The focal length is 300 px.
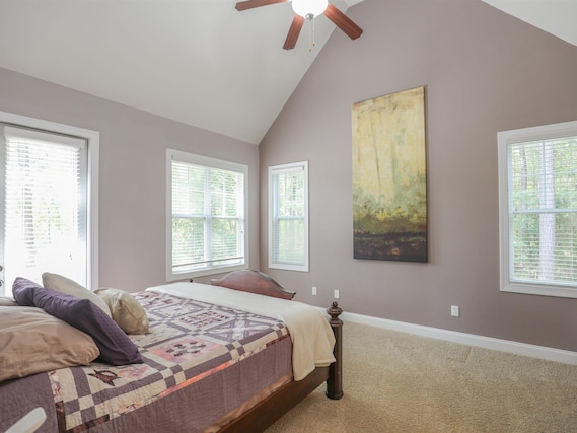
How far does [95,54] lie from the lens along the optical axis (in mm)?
2900

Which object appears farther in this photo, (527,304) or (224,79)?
(224,79)

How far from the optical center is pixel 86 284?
10.2ft

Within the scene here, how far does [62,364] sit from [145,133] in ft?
9.72

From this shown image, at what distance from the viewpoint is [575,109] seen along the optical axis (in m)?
2.77

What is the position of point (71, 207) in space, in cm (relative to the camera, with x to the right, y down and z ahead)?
(-216, -9, 307)

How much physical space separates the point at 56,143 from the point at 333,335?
306cm

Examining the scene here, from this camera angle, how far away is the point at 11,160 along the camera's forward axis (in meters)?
2.68

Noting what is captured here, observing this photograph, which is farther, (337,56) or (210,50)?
(337,56)

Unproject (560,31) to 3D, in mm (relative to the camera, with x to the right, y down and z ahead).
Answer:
(2489, -1689, 2741)

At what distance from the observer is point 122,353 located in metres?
1.38

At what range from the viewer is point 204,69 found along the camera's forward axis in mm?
3647

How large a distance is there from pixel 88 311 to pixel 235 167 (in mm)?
3580

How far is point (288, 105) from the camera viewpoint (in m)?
4.79

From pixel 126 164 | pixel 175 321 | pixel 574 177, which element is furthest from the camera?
pixel 126 164

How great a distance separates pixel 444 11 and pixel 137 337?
14.3ft

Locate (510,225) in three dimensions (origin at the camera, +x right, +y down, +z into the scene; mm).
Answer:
(2282, 94, 3082)

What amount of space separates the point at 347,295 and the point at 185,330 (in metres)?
2.78

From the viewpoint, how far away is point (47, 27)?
256 centimetres

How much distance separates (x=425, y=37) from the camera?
3.56m

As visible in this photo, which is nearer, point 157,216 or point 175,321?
point 175,321

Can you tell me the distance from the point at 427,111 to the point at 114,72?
3436 mm

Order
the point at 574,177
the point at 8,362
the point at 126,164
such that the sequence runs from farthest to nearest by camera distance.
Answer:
the point at 126,164
the point at 574,177
the point at 8,362
